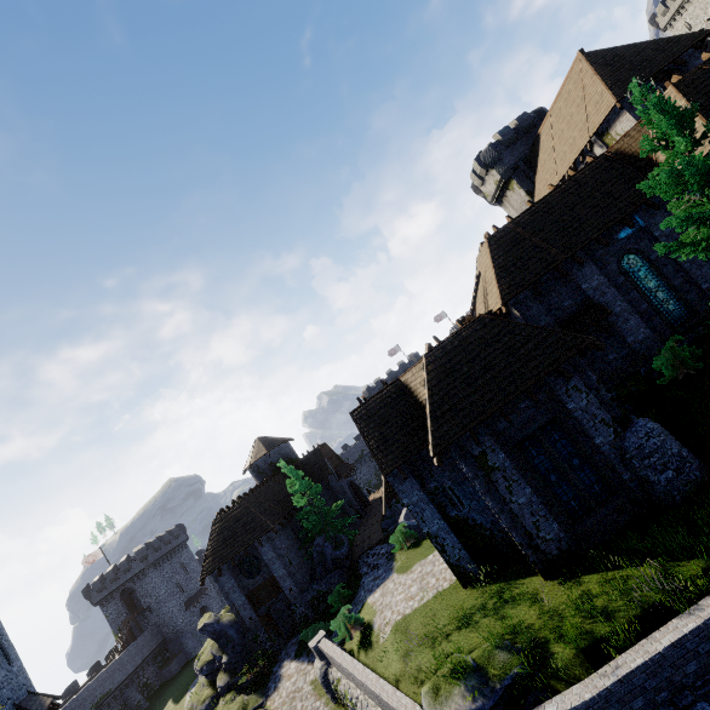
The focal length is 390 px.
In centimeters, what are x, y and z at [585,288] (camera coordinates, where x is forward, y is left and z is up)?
(1687, -1027, 292)

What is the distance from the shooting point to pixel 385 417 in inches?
733

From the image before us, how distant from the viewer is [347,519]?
3294cm

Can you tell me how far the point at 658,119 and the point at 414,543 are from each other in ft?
80.4

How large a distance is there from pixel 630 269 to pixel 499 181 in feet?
89.5

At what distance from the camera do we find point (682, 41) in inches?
904

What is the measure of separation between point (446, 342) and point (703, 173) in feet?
30.7

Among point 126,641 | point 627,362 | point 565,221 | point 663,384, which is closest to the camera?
point 663,384

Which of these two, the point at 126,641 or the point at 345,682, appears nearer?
the point at 345,682

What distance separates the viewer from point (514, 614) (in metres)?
13.3

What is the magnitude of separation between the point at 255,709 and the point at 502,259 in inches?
1194

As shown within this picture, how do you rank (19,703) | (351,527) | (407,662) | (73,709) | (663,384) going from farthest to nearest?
(73,709) > (351,527) > (19,703) > (663,384) > (407,662)

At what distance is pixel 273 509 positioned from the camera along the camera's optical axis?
108 ft

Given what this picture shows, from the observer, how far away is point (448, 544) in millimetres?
16838

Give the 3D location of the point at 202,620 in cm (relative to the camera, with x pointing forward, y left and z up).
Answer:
(3154, 1208, -2124)

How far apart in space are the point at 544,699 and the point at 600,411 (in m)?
8.72

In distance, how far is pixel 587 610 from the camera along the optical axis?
11.4m

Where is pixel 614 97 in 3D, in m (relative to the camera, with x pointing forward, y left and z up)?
(22.94, -15.83, 15.64)

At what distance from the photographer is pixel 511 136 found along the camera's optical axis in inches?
1495

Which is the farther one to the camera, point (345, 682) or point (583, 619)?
point (345, 682)

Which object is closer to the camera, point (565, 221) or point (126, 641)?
point (565, 221)

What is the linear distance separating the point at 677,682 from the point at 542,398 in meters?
8.05

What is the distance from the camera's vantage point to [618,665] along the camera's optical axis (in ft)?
30.7
